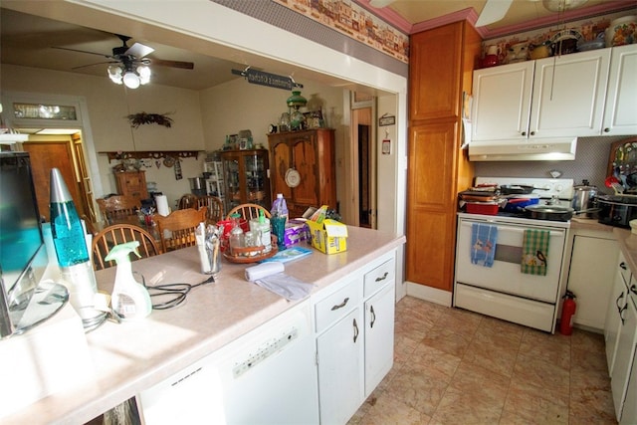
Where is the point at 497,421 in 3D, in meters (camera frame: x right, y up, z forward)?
(0.99, -1.16, 1.64)

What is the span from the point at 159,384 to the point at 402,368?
5.67 feet

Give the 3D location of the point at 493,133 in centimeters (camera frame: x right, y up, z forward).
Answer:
(157, 71, 264)

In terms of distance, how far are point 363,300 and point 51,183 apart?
1360 mm

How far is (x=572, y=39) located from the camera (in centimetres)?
232

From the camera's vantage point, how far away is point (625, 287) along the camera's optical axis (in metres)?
1.67

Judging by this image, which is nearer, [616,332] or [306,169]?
[616,332]

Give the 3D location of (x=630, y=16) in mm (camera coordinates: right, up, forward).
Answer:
(2254, 1416, 2125)

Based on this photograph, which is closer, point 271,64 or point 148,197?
point 271,64

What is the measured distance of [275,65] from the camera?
1.61 metres

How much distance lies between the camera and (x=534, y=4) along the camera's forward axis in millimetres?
2248

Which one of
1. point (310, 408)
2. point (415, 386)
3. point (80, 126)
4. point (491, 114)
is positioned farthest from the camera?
point (80, 126)

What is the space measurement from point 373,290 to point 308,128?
2.20m

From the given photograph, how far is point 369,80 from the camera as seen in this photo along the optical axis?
2186 millimetres

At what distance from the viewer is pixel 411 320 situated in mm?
2613

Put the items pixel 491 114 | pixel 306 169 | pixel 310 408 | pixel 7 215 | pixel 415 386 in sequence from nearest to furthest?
pixel 7 215, pixel 310 408, pixel 415 386, pixel 491 114, pixel 306 169

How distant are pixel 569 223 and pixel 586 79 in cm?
110

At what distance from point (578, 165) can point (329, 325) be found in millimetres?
2662

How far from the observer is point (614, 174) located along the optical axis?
2.35 metres

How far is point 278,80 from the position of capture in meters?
1.68

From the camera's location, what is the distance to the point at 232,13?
4.28 feet

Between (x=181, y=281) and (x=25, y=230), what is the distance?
21.5 inches

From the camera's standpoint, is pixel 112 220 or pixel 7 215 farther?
pixel 112 220
